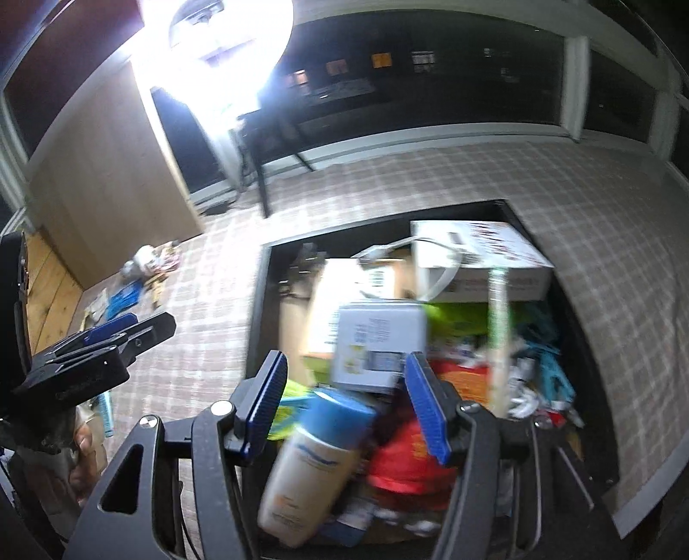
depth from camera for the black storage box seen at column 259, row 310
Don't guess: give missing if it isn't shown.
Approximately 26.3 cm.
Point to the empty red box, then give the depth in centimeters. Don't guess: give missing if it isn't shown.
missing
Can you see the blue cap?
Yes
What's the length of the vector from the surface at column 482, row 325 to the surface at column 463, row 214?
14.6 cm or so.
